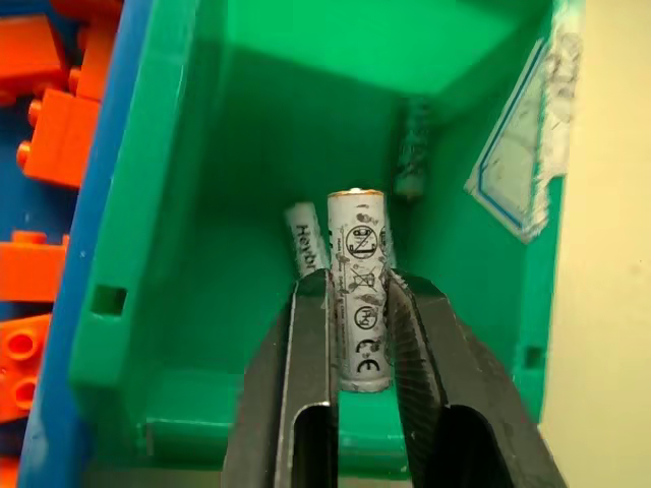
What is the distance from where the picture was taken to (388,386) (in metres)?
0.096

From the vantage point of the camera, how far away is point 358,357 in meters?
0.094

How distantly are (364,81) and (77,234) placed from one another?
0.145m

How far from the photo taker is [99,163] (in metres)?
0.091

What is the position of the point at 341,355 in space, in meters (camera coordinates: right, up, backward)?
(0.005, -0.026, -0.095)

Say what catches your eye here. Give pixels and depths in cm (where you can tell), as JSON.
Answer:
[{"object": "battery", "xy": [358, 286], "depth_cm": 9.7}, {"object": "green bin", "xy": [255, 122]}]

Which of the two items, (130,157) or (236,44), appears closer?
(130,157)

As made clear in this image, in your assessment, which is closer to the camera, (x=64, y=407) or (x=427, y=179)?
(x=64, y=407)

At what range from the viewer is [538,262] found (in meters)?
0.117

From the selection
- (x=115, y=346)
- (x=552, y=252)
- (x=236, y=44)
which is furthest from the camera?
(x=236, y=44)

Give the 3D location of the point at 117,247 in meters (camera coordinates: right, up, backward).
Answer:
(-0.044, -0.001, -0.087)

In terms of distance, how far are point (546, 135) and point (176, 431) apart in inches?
5.31

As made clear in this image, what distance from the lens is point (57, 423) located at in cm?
8.7

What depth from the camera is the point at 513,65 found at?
0.142 meters

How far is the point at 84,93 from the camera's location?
0.451ft

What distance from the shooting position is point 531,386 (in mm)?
113

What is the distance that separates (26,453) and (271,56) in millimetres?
164

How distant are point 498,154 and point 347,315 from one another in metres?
0.086
